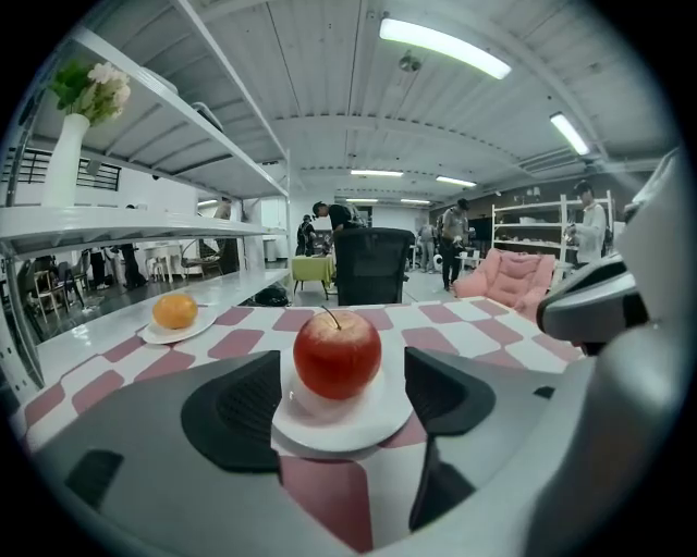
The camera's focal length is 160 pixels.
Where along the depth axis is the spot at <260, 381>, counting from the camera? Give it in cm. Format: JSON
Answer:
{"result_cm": 6.1}
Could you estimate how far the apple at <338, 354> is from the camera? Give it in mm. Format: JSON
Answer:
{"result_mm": 116}
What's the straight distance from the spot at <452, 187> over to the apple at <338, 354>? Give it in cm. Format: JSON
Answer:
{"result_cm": 632.5}
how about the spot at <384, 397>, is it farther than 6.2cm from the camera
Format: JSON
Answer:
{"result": true}
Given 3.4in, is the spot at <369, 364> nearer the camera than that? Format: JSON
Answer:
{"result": false}
